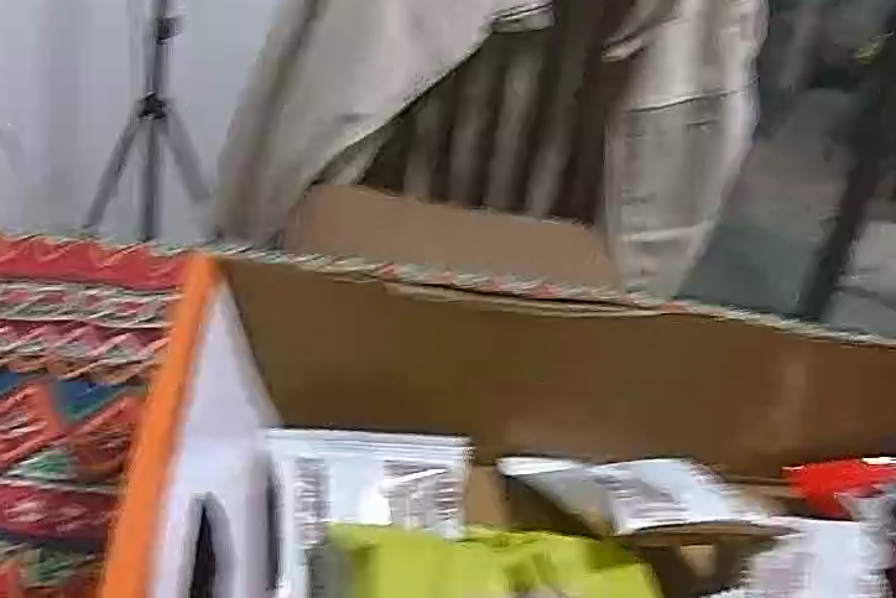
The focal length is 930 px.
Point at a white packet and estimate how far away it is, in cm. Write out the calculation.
Pixel: (357, 478)
Endpoints: (276, 515), (463, 515)
Size in the image = 463 − 276 = 187 px
Actual size ≈ 5.4 cm
Depth = focal length × actual size / size in the image = 930 × 5.4 / 187 = 26.9 cm
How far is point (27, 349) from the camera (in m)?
0.333
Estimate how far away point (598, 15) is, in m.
0.982
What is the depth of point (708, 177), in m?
1.065
